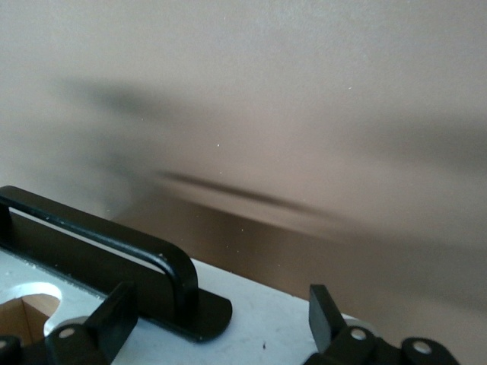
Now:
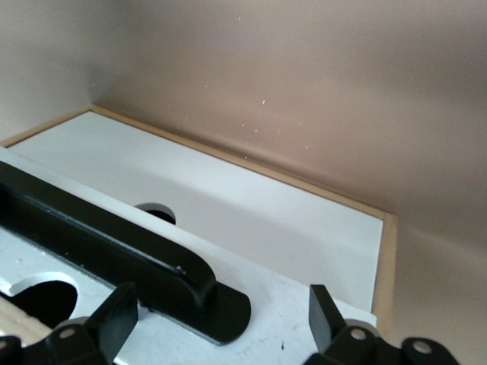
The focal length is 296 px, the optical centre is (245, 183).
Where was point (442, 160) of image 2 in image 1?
[386, 279]
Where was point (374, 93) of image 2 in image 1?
[324, 228]
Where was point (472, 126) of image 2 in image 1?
[400, 254]
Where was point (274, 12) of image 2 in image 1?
[246, 171]
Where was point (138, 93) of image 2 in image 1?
[146, 219]
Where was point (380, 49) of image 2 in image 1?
[323, 198]
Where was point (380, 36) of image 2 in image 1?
[321, 190]
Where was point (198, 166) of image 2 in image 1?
hidden
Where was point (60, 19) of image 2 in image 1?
[91, 165]
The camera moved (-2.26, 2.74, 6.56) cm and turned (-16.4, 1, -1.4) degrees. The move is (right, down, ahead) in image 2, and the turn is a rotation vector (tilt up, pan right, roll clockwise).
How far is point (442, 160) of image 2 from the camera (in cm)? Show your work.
In image 1: (386, 279)
Lens distortion: small
Corrected for the turn = (386, 279) rotated by (16.4, -1, 1.4) degrees = (372, 194)
Disparity in x = 372 - 442 = -70 px
Pixels from centre = 372 - 245 = 127 px
Depth = (focal length * move right - pixels from centre * move ahead) / disparity = (296 * (-2.26) - 127 * 6.56) / (-70) = (-668.96 - 833.12) / (-70) = -1502.08 / (-70) = 21.5 cm
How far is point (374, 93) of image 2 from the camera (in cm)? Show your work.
In image 1: (324, 228)
Lens distortion: small
Corrected for the turn = (324, 228) rotated by (16.4, -1, 1.4) degrees = (318, 145)
Disparity in x = 318 - 374 = -56 px
Pixels from centre = 318 - 245 = 73 px
Depth = (focal length * move right - pixels from centre * move ahead) / disparity = (296 * (-2.26) - 73 * 6.56) / (-56) = (-668.96 - 478.88) / (-56) = -1147.84 / (-56) = 20.5 cm
